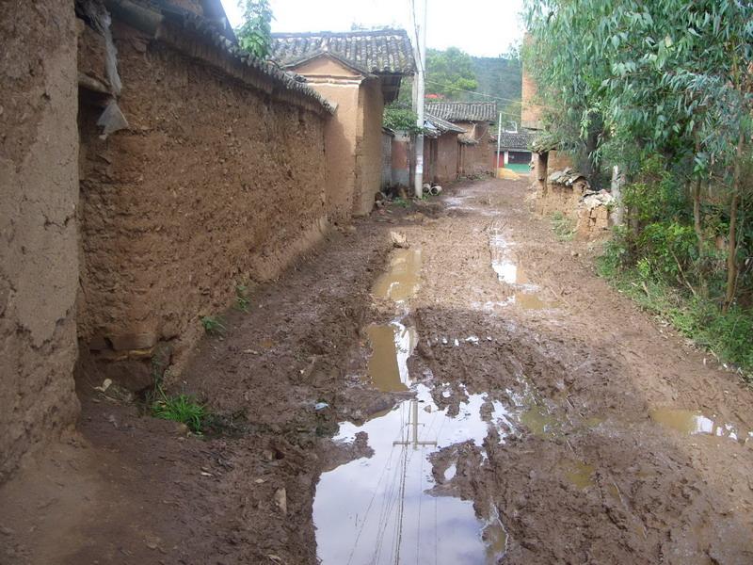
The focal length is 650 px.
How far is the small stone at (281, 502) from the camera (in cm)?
384.4
